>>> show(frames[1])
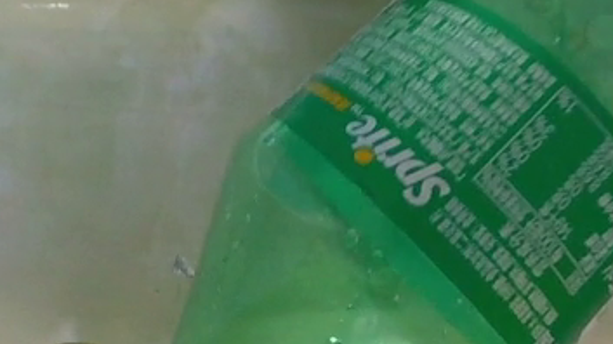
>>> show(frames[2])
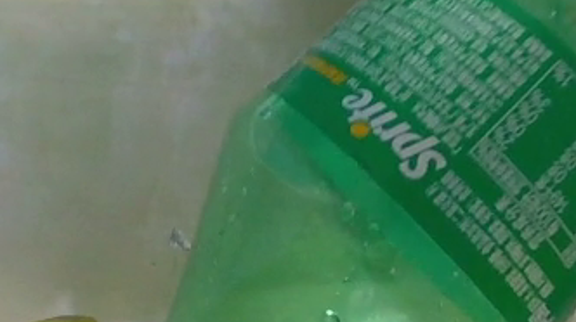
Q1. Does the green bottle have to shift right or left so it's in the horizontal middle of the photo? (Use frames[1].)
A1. left

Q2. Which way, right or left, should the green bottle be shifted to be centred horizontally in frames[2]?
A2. left

